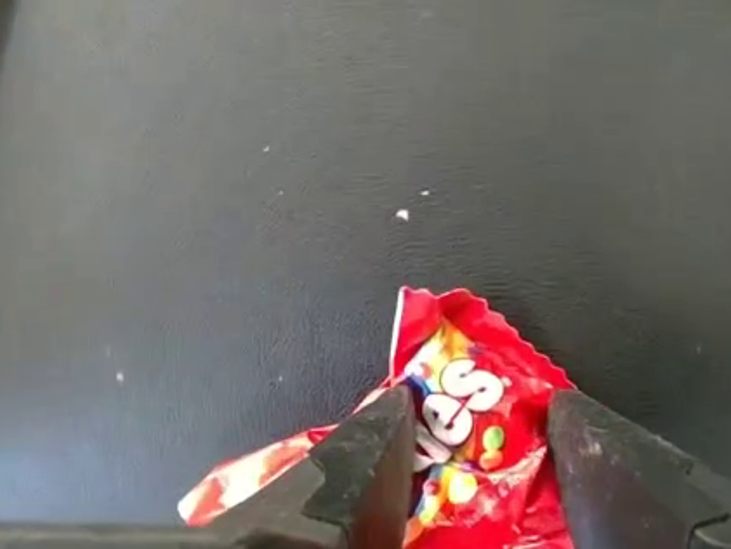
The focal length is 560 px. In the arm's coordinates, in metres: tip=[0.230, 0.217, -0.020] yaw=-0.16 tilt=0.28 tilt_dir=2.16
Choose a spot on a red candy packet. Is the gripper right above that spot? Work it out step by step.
Red candy packet: pixel (483, 523)
Where the gripper would land: (491, 415)
Gap right in the picture ≈ 0.000 m
Gap up in the picture ≈ -0.014 m
Picture right, in the arm's axes = (cos(yaw), sin(yaw)) = (cos(-0.16), sin(-0.16)) = (0.987, -0.159)
Picture up, in the arm's axes = (-sin(yaw), cos(yaw)) = (0.159, 0.987)
Move = gap right · picture right + gap up · picture up = 0.000 · (0.987, -0.159) + (-0.014) · (0.159, 0.987) = (-0.002, -0.014) m
New position = tip + move = (0.230, 0.217) + (-0.002, -0.014) = (0.228, 0.203) m
Length of the move = √((-0.002)² + (-0.014)²) = 0.014 m
Lined up (within 0.02 m)? 0.014 < 0.02, so yes
